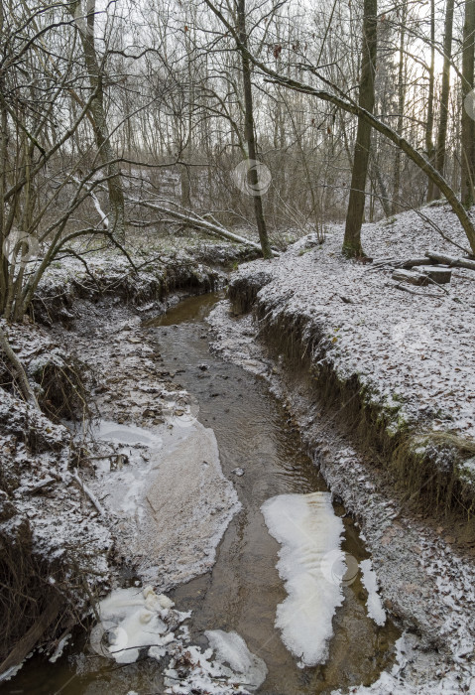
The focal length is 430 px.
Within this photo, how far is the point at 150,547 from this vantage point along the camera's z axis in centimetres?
374

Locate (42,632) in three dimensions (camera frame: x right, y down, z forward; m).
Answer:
(-1.28, 1.86, 2.79)

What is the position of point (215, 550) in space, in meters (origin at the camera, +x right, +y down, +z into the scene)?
(-0.19, 1.78, 3.74)

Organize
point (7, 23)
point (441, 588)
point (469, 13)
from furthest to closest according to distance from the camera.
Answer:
1. point (469, 13)
2. point (7, 23)
3. point (441, 588)

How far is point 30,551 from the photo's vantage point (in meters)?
2.85

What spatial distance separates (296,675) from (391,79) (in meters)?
22.6

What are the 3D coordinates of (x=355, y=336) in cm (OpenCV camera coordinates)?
(157, -15, 566)

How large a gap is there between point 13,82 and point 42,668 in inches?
223

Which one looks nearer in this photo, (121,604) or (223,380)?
(121,604)

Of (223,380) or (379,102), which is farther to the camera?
(379,102)

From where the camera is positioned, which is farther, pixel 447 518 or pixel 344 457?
pixel 344 457

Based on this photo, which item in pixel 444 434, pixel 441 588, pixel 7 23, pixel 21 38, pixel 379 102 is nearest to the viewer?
pixel 441 588

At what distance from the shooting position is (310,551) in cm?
370

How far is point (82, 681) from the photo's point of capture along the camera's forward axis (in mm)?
2641

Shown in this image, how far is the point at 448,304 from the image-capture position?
6723 millimetres

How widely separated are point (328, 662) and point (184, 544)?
1508 mm

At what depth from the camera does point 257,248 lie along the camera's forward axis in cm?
1468

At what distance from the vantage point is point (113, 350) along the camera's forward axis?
8086 millimetres

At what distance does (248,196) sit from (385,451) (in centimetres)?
1702

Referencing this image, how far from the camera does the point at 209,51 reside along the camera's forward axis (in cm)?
618

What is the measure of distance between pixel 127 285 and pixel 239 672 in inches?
359

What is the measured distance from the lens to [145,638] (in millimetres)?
2900

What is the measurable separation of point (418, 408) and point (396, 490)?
78 cm
